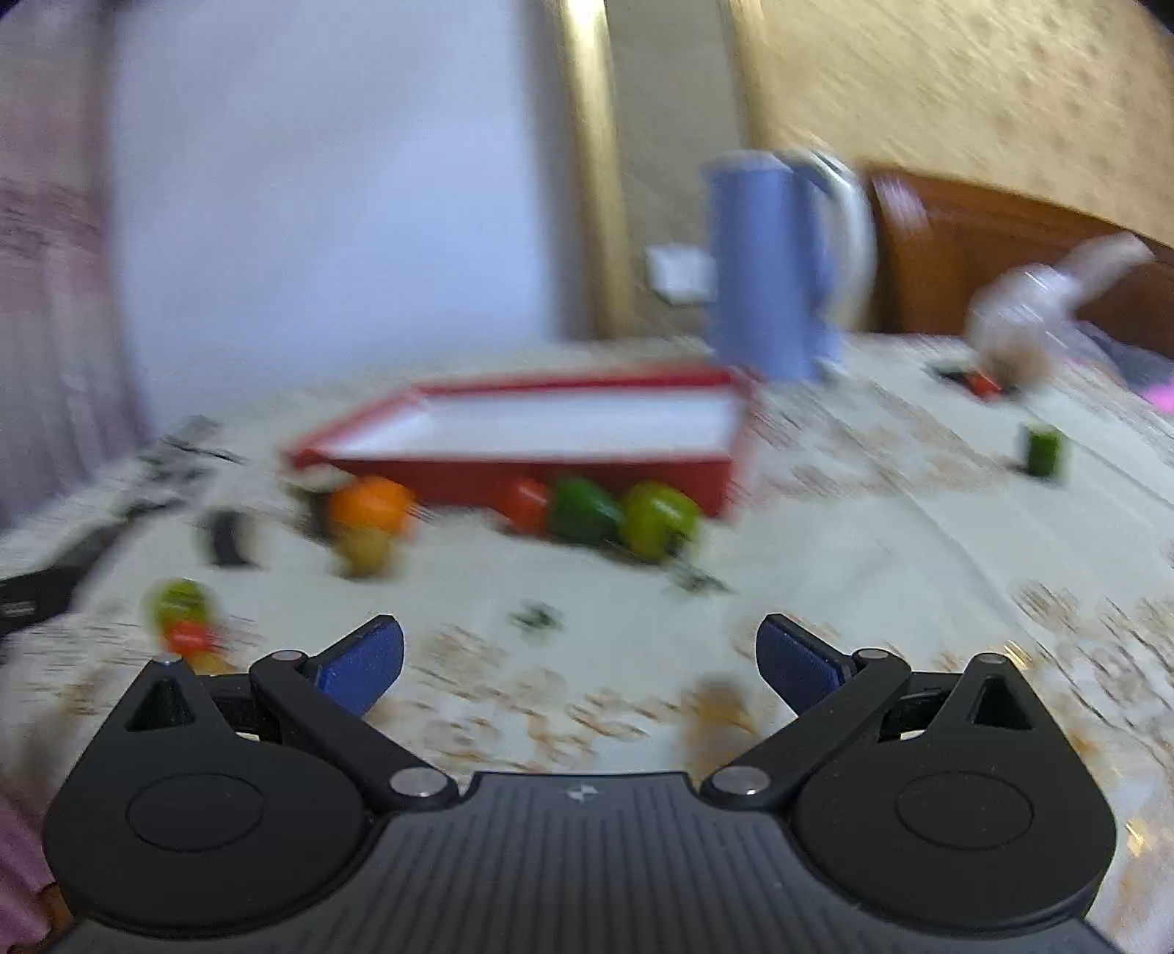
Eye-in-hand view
Does the green tomato at x=662, y=518 measure over 6cm across?
(A) No (B) Yes
A

Depth from the camera, the blue kettle as reference: is the green tomato at x=662, y=518 farther or closer?
(A) closer (B) farther
A

For the red cherry tomato at x=523, y=501 to end up at the plastic bag at x=1021, y=329, does it shift right or left?
(A) right (B) left
A

The plastic bag at x=1021, y=329 stays where it is. Does the green tomato at x=662, y=518 need to be moved left or right to reach it?
(A) left (B) right
B

If the robot picked up the blue kettle and set it down at the red cherry tomato at x=523, y=501, would the object move farther from the camera or closer to the camera?
(A) farther (B) closer
B

Compared to the blue kettle, is the plastic bag at x=1021, y=329 more to the left or to the right in this photo?
(A) right (B) left
A

relative to the plastic bag at x=1021, y=329, is the green tomato at x=662, y=518 down or up in the photo
(A) up (B) down
B

